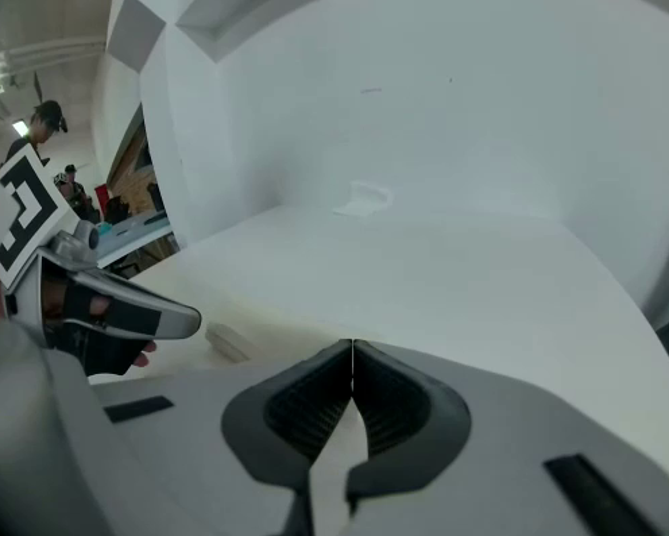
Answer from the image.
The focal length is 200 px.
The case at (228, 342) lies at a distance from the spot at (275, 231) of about 305 millimetres.
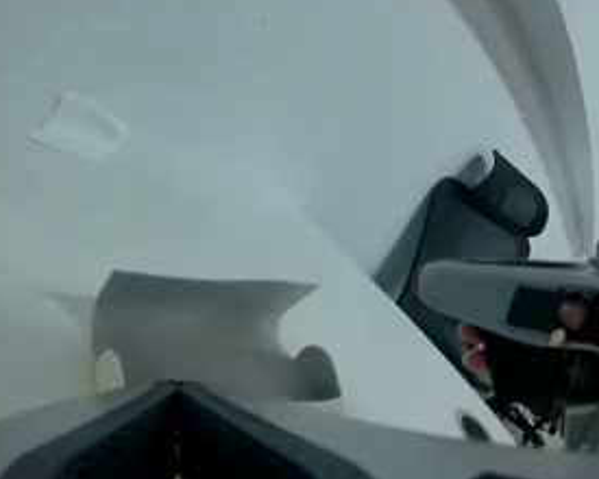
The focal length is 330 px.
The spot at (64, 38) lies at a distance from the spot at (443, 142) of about 892 millimetres.
